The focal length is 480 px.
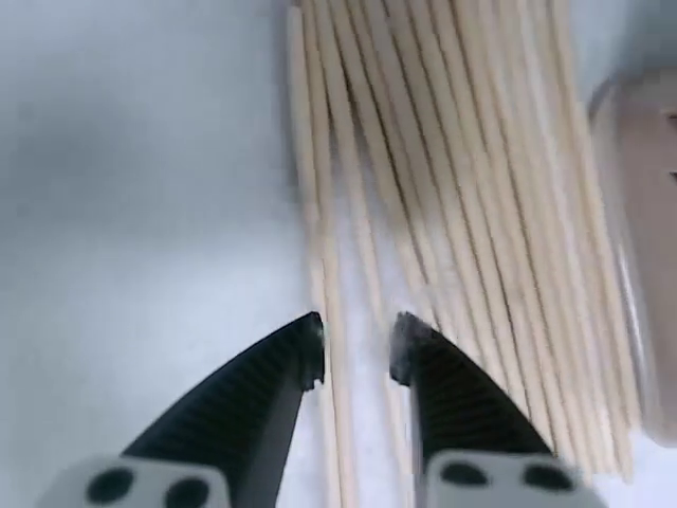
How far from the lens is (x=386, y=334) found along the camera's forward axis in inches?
6.60

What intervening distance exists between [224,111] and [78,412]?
11.1 centimetres

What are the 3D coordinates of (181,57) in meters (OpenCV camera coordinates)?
(-0.049, -0.058, 0.142)

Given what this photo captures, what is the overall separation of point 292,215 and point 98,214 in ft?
0.19

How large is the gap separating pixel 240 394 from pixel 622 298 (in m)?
0.14

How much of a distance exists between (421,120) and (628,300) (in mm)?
100

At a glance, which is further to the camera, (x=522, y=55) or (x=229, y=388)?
(x=522, y=55)

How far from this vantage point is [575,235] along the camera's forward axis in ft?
0.55

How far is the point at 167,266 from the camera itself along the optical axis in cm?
15.4

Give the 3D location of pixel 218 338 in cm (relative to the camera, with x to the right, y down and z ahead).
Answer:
(-4.4, 2.8, 16.1)

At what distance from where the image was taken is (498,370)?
6.82 inches

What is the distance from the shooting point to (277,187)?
153 millimetres

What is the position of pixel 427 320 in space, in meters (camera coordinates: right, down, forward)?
(0.028, 0.023, 0.166)

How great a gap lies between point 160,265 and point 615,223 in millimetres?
154

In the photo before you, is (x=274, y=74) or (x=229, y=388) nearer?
(x=229, y=388)

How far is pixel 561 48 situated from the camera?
15.3 centimetres

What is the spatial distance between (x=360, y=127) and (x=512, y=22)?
0.06 metres

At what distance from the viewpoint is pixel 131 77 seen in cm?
14.1

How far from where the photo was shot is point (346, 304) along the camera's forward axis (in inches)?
6.44

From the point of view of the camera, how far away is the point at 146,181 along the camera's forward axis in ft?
0.48

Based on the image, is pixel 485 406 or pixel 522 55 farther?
pixel 522 55
